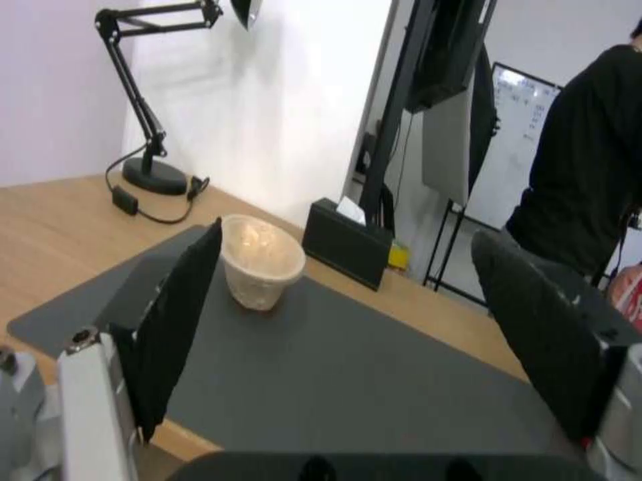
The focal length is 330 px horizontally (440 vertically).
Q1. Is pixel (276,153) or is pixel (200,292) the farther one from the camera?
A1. pixel (276,153)

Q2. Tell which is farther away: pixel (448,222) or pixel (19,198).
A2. pixel (448,222)

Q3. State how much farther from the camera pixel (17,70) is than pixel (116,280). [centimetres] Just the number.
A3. 34.6

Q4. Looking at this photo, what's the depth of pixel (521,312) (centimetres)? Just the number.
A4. 10.2

